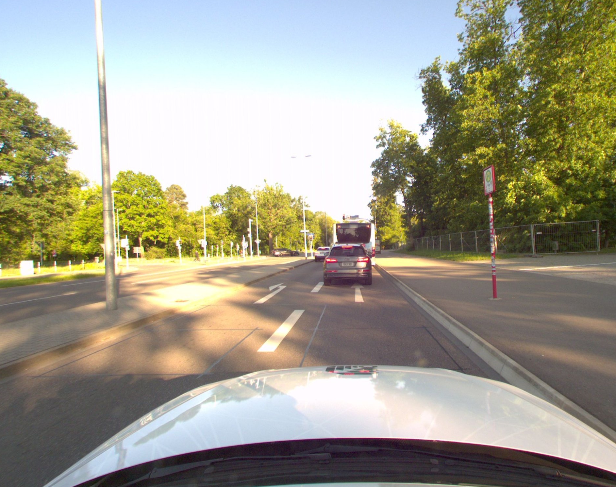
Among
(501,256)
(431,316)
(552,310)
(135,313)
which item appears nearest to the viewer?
(552,310)

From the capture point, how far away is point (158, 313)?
24.4 feet

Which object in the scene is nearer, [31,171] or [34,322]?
[34,322]

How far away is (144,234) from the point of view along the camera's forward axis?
7791cm

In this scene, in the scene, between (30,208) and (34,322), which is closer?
(34,322)

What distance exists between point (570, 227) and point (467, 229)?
1129cm

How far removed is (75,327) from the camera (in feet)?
20.3

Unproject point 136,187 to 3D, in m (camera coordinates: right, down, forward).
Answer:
(-38.47, -12.77, 78.60)

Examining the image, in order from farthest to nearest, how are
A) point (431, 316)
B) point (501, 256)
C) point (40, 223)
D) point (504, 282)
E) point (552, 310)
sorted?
point (40, 223)
point (501, 256)
point (504, 282)
point (431, 316)
point (552, 310)

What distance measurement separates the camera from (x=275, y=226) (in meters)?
75.4

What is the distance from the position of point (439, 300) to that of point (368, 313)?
1.71 m

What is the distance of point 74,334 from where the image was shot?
578 cm

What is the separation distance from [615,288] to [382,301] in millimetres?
5548

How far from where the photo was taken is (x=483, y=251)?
25.4 metres

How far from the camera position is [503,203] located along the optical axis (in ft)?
72.6

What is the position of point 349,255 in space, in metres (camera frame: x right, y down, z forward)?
(1.64, 0.45, 11.72)

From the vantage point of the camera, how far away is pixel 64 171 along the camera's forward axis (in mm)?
37850

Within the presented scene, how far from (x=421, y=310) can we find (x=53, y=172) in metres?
40.3

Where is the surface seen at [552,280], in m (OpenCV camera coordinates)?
(7.31, 1.08, 8.56)

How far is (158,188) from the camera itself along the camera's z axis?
8087cm

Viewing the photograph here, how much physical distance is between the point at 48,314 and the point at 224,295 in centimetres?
416

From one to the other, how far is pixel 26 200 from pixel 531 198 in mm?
43616

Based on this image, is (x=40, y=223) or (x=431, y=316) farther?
(x=40, y=223)
